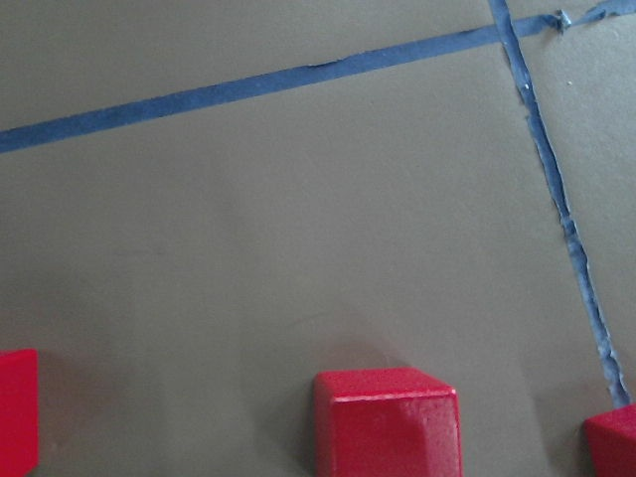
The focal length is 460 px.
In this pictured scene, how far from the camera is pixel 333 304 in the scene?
219 mm

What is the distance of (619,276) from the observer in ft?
0.78

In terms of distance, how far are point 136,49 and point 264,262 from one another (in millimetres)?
119

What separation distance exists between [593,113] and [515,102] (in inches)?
1.77

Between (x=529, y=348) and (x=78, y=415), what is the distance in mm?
212

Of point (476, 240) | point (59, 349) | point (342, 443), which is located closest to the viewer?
point (342, 443)

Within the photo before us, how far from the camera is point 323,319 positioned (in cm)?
21.8

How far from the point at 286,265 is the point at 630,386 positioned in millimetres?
184

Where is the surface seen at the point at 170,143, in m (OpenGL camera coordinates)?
(-0.070, 0.046, -0.218)

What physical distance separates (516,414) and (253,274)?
14.4cm

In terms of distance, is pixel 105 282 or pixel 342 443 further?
pixel 105 282

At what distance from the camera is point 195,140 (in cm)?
21.9

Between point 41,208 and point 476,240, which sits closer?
point 41,208

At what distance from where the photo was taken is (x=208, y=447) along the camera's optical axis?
20.5cm

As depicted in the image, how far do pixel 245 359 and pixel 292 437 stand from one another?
0.04 meters

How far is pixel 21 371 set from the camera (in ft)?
0.61

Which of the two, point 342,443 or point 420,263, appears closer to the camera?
point 342,443

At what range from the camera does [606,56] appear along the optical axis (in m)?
0.25

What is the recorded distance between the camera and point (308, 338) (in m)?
0.22

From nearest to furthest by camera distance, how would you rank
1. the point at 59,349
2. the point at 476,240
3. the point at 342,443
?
the point at 342,443 → the point at 59,349 → the point at 476,240

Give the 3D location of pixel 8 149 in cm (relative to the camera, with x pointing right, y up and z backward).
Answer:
(-14.0, 4.2, -20.8)

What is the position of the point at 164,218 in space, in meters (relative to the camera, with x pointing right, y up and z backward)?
(-0.071, 0.011, -0.214)

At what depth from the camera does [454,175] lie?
233 millimetres
